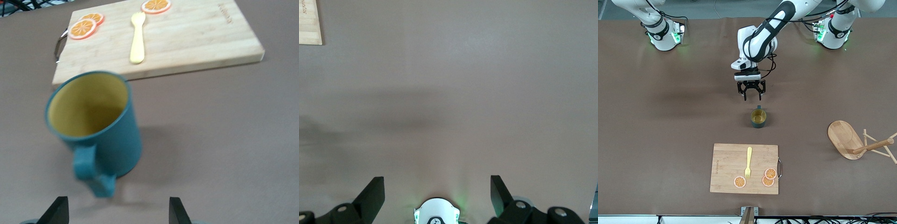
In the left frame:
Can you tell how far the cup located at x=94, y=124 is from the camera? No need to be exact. I'd estimate 27cm.
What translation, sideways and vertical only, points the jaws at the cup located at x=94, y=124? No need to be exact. Approximately 4cm to the left and 6cm up.
